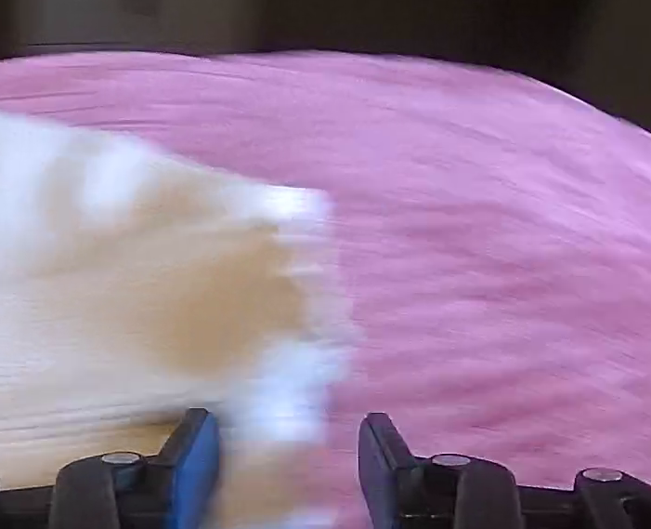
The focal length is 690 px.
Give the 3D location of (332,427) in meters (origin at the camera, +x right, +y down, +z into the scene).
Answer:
(0.002, 0.044, 0.183)

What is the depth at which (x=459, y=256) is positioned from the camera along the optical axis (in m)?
0.26

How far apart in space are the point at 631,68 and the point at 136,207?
1274mm

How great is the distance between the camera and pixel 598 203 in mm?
310

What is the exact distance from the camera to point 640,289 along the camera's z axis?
0.26 m

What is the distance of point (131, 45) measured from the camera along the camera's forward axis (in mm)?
1154

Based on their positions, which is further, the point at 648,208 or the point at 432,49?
the point at 432,49

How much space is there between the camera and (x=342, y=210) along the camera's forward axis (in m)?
0.27

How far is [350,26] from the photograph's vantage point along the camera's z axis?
1566 mm

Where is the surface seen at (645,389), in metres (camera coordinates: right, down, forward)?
(0.110, 0.042, 0.215)

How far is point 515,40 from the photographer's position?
5.428ft

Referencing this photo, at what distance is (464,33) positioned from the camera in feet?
5.45

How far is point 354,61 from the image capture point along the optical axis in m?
0.39

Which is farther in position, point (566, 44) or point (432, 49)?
point (432, 49)

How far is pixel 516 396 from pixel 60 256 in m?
0.15

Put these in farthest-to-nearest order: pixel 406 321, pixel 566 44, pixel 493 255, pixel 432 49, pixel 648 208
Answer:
pixel 432 49 → pixel 566 44 → pixel 648 208 → pixel 493 255 → pixel 406 321

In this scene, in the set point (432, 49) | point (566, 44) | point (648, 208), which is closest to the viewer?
point (648, 208)

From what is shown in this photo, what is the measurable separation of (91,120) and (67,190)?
0.07 metres

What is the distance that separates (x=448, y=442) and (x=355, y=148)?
159mm

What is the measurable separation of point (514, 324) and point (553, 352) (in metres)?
0.02

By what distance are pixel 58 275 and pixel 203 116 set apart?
0.14 m

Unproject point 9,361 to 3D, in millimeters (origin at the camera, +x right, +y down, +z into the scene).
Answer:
(-81, 25, 163)

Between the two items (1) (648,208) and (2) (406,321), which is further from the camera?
(1) (648,208)
